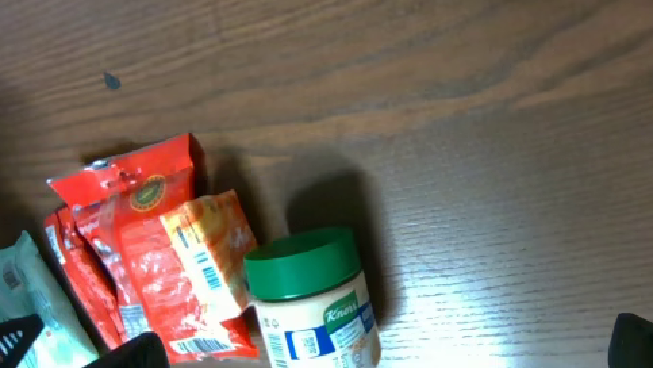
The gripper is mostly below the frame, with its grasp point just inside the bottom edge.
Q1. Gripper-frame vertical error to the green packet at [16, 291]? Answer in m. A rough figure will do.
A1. Down by 0.14 meters

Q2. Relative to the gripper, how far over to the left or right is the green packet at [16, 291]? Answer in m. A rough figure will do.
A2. Left by 0.30 meters

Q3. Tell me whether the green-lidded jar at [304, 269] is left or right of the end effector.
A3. Left

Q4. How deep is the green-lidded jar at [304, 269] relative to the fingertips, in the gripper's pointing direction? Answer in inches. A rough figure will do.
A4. Approximately 5 inches

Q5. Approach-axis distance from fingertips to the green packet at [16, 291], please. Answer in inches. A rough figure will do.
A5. Approximately 9 inches

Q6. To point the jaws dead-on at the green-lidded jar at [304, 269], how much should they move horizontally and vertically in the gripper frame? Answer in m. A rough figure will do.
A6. Left by 0.04 meters; down by 0.06 meters

